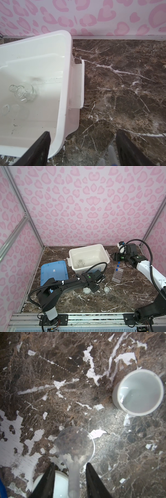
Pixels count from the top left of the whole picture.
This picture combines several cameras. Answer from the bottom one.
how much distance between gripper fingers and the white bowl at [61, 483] About 60 mm
